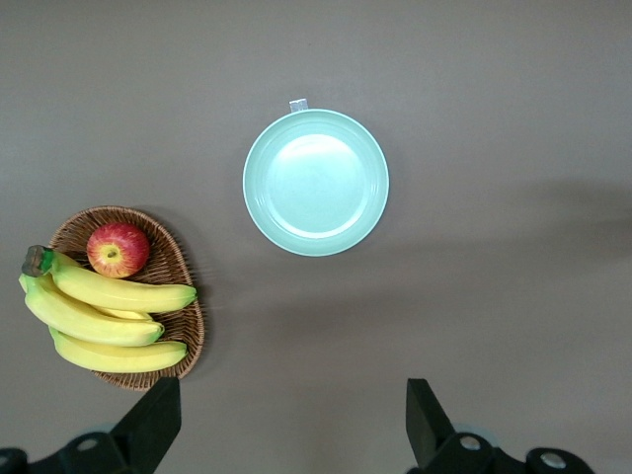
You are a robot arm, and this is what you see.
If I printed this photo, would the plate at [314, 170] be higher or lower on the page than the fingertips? higher
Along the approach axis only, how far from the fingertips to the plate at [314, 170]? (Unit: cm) 38.1 cm
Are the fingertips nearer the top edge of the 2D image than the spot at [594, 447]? yes
